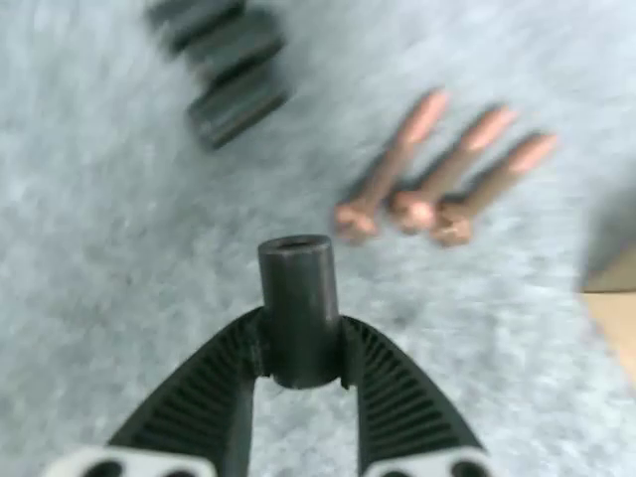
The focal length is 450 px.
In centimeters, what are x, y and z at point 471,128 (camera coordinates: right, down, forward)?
(6.2, -4.8, 19.7)

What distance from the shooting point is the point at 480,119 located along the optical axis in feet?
0.654

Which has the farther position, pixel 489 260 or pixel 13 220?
pixel 489 260

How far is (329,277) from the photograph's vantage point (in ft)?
0.378

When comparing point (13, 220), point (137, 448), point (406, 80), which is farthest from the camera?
point (406, 80)

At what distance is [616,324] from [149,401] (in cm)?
19.1

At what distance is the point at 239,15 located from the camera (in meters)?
0.166

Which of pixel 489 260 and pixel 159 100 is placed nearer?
pixel 159 100

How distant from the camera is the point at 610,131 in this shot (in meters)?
0.216

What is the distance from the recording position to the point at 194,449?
0.261 feet

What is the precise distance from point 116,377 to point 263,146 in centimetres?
9.7

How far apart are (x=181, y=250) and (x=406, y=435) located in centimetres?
10.9

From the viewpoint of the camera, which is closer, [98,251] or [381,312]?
[98,251]

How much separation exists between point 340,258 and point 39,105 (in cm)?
12.0

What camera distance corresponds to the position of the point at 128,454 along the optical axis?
7.1cm

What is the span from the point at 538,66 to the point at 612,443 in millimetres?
174

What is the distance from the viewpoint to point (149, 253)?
0.526 feet

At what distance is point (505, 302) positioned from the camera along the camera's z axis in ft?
0.636

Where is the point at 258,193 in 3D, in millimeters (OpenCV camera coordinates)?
(-27, -18, 172)

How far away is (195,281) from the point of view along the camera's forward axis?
16.3 centimetres

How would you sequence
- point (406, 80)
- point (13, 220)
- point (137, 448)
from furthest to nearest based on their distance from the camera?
point (406, 80) > point (13, 220) > point (137, 448)

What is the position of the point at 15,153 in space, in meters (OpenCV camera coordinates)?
(-0.107, -0.029, 0.152)

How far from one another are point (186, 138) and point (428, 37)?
0.369 ft
